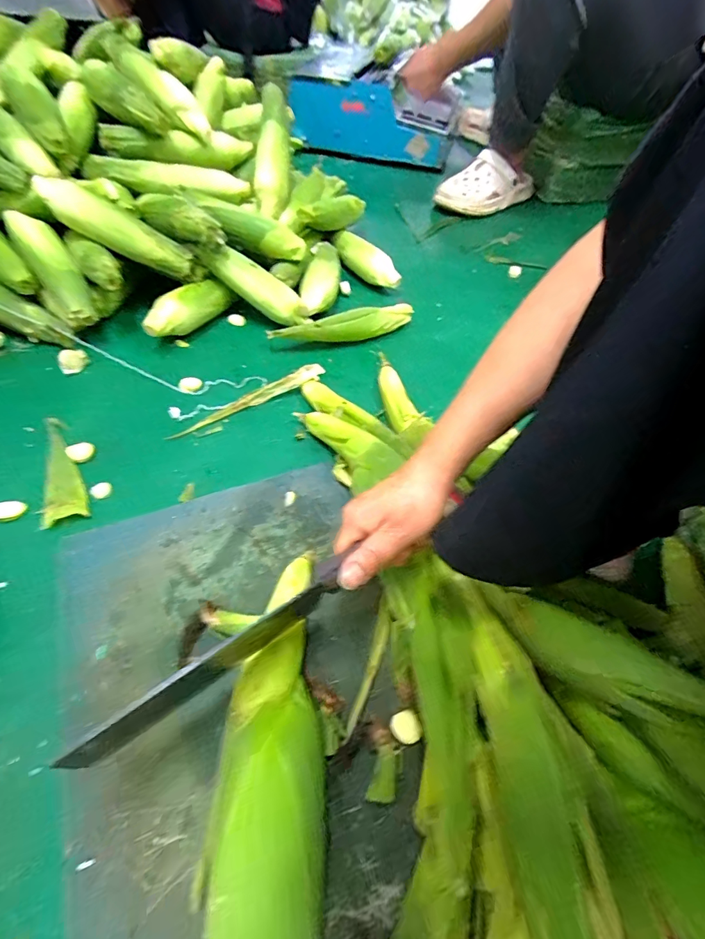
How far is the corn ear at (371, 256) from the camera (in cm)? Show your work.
Edge pixels: (333, 235), (399, 285)
Real size ≈ 15.6 cm
Size in pixels = sqrt((399 - 333)^2 + (285 - 235)^2) = 83 px
Focal length ≈ 420 px
Depth = focal length * real size / size in pixels = 420 * 15.6 / 83 = 78.9 cm
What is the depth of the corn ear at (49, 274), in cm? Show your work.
Edge pixels: (15, 211), (86, 326)
Real size ≈ 20.2 cm
Size in pixels = sqrt((86 - 15)^2 + (326 - 211)^2) = 135 px
Depth = focal length * real size / size in pixels = 420 * 20.2 / 135 = 62.8 cm
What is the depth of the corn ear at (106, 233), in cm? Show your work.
Edge pixels: (30, 182), (198, 276)
Real size ≈ 29.0 cm
Size in pixels = sqrt((198 - 30)^2 + (276 - 182)^2) = 193 px
Depth = focal length * real size / size in pixels = 420 * 29.0 / 193 = 63.1 cm
